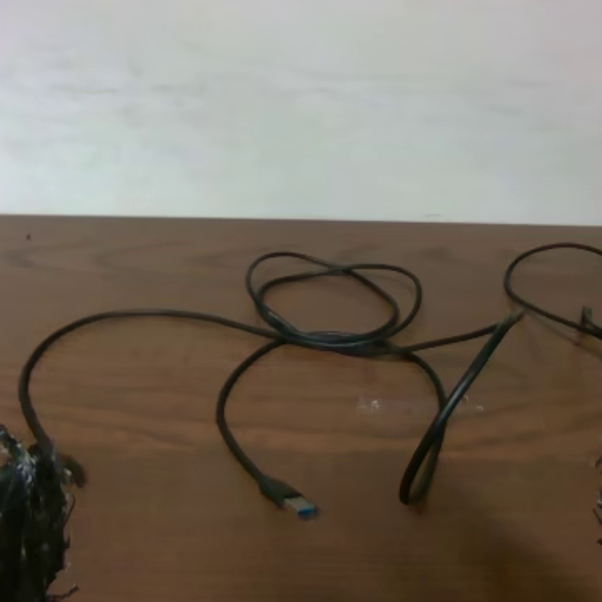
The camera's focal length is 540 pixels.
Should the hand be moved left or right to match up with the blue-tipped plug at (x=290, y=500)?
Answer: left
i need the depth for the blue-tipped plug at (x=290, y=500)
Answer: approx. 0.288 meters
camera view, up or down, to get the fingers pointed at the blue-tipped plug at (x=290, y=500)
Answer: down
